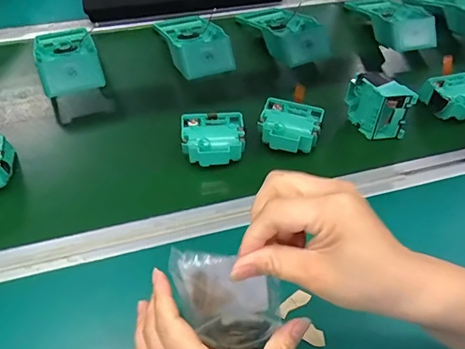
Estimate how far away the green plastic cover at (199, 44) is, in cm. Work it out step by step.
Edges: (154, 25), (235, 68)
Actual span: about 14.2 cm
Apparent span = sqrt((235 - 154)^2 + (68 - 25)^2) = 92 px
Focal length: about 440 px
Depth = focal length * actual span / apparent span = 440 * 14.2 / 92 = 67.9 cm
